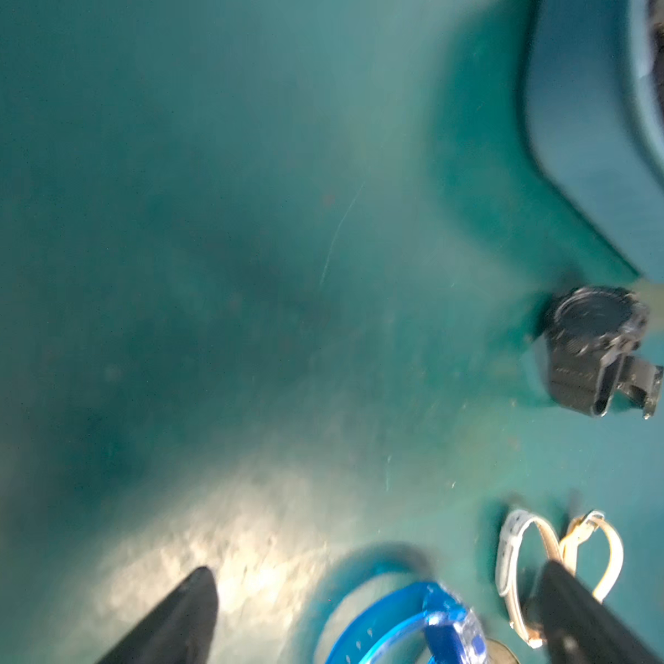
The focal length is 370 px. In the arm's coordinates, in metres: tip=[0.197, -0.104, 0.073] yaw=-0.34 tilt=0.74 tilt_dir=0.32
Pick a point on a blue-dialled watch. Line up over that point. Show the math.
Blue-dialled watch: at (419, 607)
Going straight down, the gripper lands at: (287, 479)
Gap right in the picture ≈ 0.058 m
Gap up in the picture ≈ -0.064 m
Picture right, in the arm's axes = (cos(yaw), sin(yaw)) = (cos(-0.34), sin(-0.34)) = (0.943, -0.333)
Picture up, in the arm's axes = (-sin(yaw), cos(yaw)) = (0.333, 0.943)
Move = gap right × picture right + gap up × picture up = 0.058 × (0.943, -0.333) + (-0.064) × (0.333, 0.943) = (0.033, -0.080) m
New position = tip + move = (0.197, -0.104) + (0.033, -0.080) = (0.230, -0.184) m
Distance to move = √(0.033² + (-0.080)²) = 0.087 m
Already lined up (within 0.02 m)? 0.087 ≥ 0.02, so no
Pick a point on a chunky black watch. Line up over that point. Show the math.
Chunky black watch: at (596, 319)
Going straight down, the gripper lands at: (287, 479)
Gap right in the picture ≈ 0.171 m
Gap up in the picture ≈ 0.059 m
Picture right, in the arm's axes = (cos(yaw), sin(yaw)) = (cos(-0.34), sin(-0.34)) = (0.943, -0.333)
Picture up, in the arm's axes = (-sin(yaw), cos(yaw)) = (0.333, 0.943)
Move = gap right × picture right + gap up × picture up = 0.171 × (0.943, -0.333) + 0.059 × (0.333, 0.943) = (0.181, -0.001) m
New position = tip + move = (0.197, -0.104) + (0.181, -0.001) = (0.378, -0.105) m
Distance to move = √(0.181² + (-0.001)²) = 0.181 m
Already lined up (within 0.02 m)? 0.181 ≥ 0.02, so no
